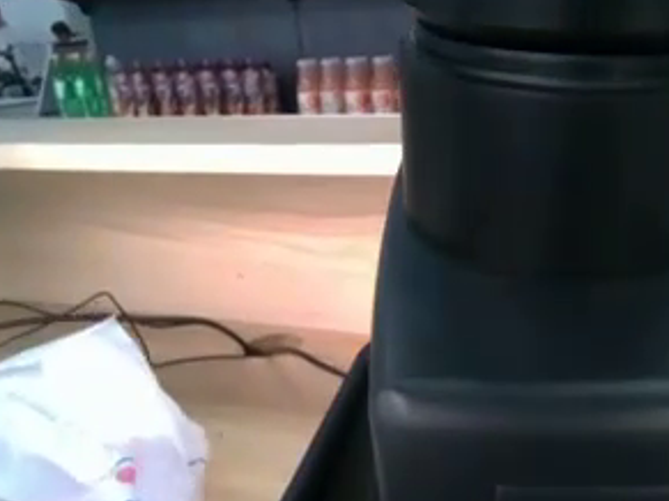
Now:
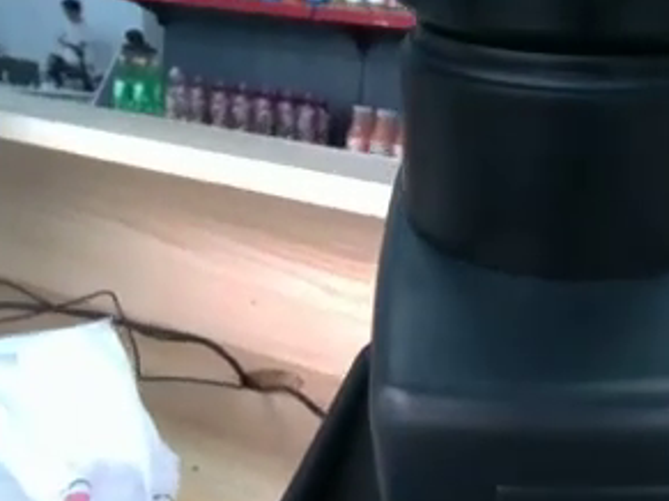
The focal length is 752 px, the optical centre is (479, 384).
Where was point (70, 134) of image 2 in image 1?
[34, 152]
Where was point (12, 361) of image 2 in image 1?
[37, 371]
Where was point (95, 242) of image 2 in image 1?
[81, 248]
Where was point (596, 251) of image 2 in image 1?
on the gripper
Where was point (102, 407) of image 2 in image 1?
[127, 395]
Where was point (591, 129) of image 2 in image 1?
on the gripper
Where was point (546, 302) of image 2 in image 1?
on the gripper
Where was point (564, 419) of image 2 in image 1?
on the gripper
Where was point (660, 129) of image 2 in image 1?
on the gripper
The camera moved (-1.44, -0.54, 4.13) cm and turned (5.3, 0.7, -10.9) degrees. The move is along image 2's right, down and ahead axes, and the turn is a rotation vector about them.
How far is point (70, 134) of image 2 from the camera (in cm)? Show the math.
Match in image 1: (34, 152)
Lens distortion: small
With the camera's turn undone = (34, 152) rotated by (-5.3, -0.7, 10.9) degrees = (79, 146)
Shift in y = 146 - 134 = 12 px
Pixels from centre = 146 - 384 = -238 px
Depth = (focal length * move down - pixels from centre * move ahead) / shift = (752 * (-0.54) - (-238) * 4.13) / 12 = (-406.08 - (-982.94)) / 12 = 576.86 / 12 = 48.1 cm
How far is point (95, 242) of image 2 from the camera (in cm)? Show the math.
Match in image 1: (81, 248)
Lens distortion: small
With the camera's turn undone = (81, 248) rotated by (-5.3, -0.7, 10.9) degrees = (102, 245)
Shift in x = 102 - 95 = 7 px, too small to triangulate
Depth ~ 65.8 cm
